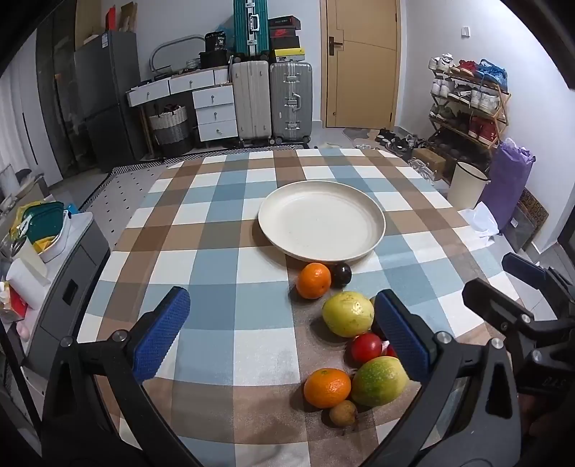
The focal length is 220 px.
**the depth at the surface at (166, 331)? Reply in plain English.**
By my estimate, the surface at (166, 331) is 8 cm from the camera.

**The surface at (416, 190): less than 100 cm from camera? True or false?**
True

**i need the depth for the surface at (153, 147)
Reply in plain English.**
The camera is separated from the surface at (153, 147) by 181 cm.

**Is it more than 34 cm from the camera to the surface at (183, 346)? True or false?**
False

**In this picture, how far from the camera is the surface at (243, 308)? Reply in plain English.**
From the viewpoint of this photo, the surface at (243, 308) is 24 cm away.

